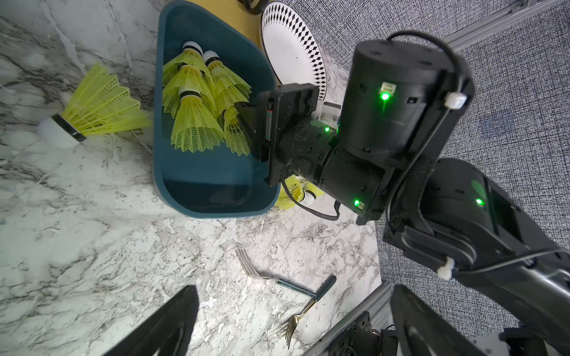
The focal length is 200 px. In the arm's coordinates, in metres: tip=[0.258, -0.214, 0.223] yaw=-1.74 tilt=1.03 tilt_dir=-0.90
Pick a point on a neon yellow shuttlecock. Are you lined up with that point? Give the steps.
Neon yellow shuttlecock: pixel (196, 130)
Where the gripper would land, going straight down: (156, 256)
Gap right in the image: about 0.012 m
Gap up in the image: about 0.138 m
Image right, in the arm's axes = (cos(yaw), sin(yaw)) = (cos(-1.74), sin(-1.74)) = (-0.168, -0.986)
Image up, in the arm's axes = (-sin(yaw), cos(yaw)) = (0.986, -0.168)
Move = gap right * image right + gap up * image up = 0.012 * (-0.168, -0.986) + 0.138 * (0.986, -0.168) = (0.134, -0.035) m
Goal = tip + move = (0.258, -0.214) + (0.134, -0.035) = (0.392, -0.249) m
Distance to move = sqrt(0.134^2 + (-0.035)^2) = 0.138 m
Lined up (within 0.02 m)? 0.138 >= 0.02, so no
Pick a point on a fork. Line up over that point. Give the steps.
Fork: pixel (244, 260)
Where the gripper would land, going straight down: (156, 256)
Gap right in the image: about 0.115 m
Gap up in the image: about -0.015 m
Image right, in the arm's axes = (cos(yaw), sin(yaw)) = (cos(-1.74), sin(-1.74)) = (-0.168, -0.986)
Image up, in the arm's axes = (-sin(yaw), cos(yaw)) = (0.986, -0.168)
Move = gap right * image right + gap up * image up = 0.115 * (-0.168, -0.986) + (-0.015) * (0.986, -0.168) = (-0.034, -0.111) m
Goal = tip + move = (0.258, -0.214) + (-0.034, -0.111) = (0.224, -0.325) m
Distance to move = sqrt((-0.034)^2 + (-0.111)^2) = 0.116 m
Lined up to begin with (within 0.02 m)? 0.116 >= 0.02, so no
